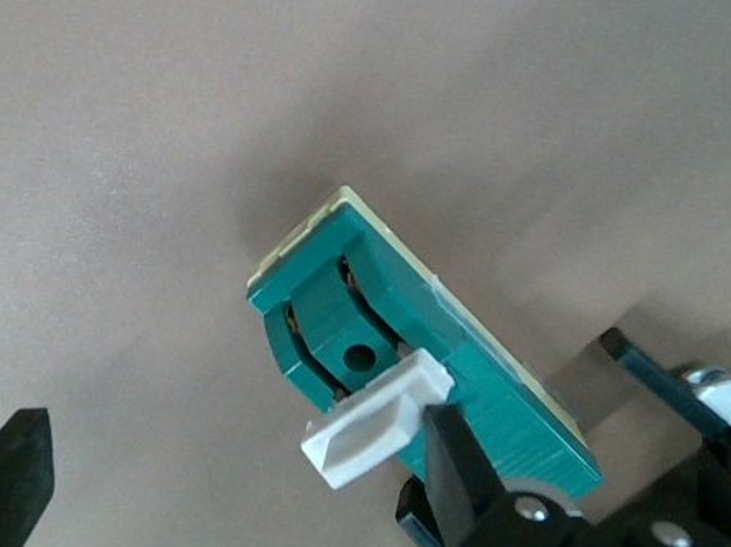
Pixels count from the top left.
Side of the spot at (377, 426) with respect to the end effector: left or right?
My answer: right.
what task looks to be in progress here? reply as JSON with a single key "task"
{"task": "operating the lever of an electrical switch with a gripper"}
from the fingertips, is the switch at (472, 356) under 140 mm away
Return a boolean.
true
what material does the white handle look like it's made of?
Hard plastic
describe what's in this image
A teal knife-style electrical switch with a white handle and a cream base sits on a plain greyish-brown surface, with black gripper parts reaching in from the edges of the frame.
